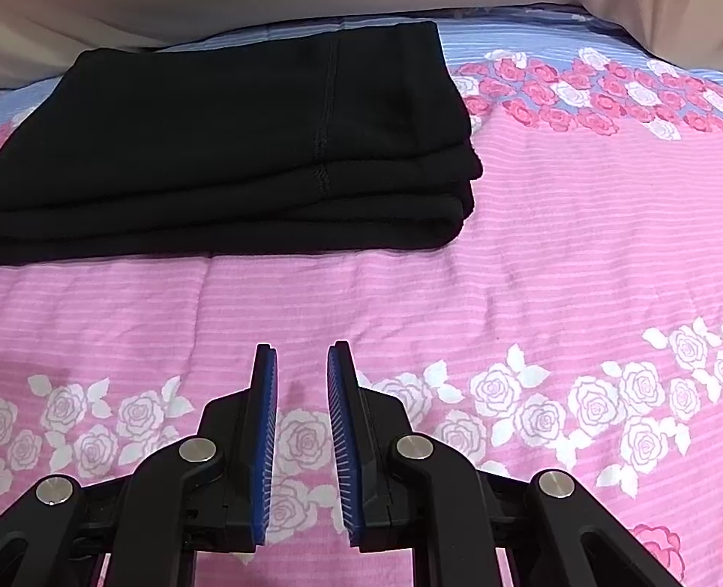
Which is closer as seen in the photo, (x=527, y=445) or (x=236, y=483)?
(x=236, y=483)

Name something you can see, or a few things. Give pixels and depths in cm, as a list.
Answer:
- pink floral bedspread (595, 266): 22.6 cm

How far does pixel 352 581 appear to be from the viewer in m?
0.14

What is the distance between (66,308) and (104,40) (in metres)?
0.34

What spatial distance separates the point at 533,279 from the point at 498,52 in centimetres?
26.8

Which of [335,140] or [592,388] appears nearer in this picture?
[592,388]

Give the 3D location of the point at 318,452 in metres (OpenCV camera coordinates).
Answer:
(-0.015, 0.060, 0.167)

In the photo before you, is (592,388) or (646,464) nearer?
(646,464)

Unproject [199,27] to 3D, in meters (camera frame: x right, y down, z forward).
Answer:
(-0.154, -0.261, 0.383)

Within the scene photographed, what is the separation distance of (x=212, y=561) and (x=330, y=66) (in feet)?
0.90

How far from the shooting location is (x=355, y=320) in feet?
0.68

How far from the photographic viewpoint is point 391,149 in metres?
0.21

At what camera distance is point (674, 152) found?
300 mm

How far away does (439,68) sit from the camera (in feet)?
0.82

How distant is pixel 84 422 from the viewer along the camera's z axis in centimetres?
16.9

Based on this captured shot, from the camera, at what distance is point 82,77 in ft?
0.97

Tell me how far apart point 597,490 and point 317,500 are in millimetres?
107

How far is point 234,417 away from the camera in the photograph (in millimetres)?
91
